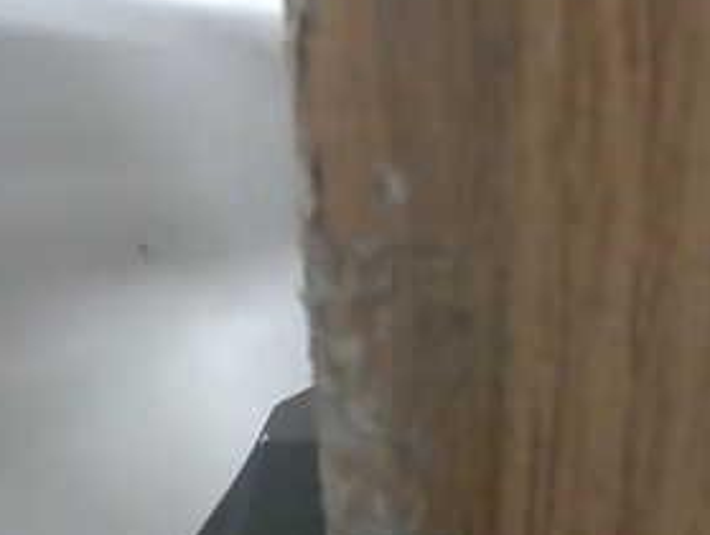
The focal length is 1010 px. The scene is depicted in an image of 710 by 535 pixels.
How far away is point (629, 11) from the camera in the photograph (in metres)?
0.047

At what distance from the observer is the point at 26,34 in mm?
195

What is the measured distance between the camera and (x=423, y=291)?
52 millimetres

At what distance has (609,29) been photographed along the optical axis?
0.047 metres

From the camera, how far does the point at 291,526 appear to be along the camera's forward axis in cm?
6.9
